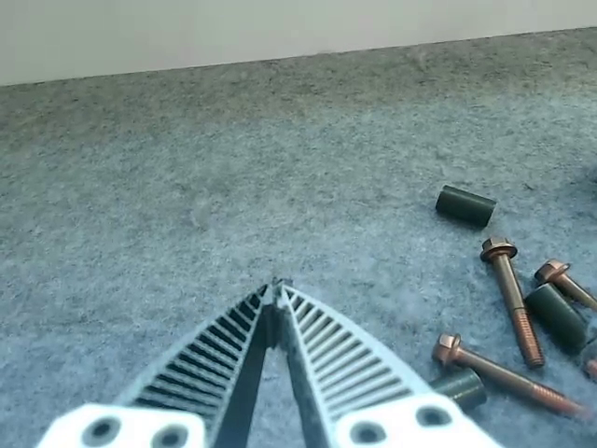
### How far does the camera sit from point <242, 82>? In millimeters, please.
About 420 mm.

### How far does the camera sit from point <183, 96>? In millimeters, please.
About 412 mm.

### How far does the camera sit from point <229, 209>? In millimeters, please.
About 308 mm.

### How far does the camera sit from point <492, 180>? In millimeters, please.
About 305 mm.

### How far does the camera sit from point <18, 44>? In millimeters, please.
About 427 mm.

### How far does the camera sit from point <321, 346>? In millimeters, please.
About 103 mm.

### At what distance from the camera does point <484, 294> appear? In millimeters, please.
About 246 mm.

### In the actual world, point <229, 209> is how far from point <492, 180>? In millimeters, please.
About 191 mm.

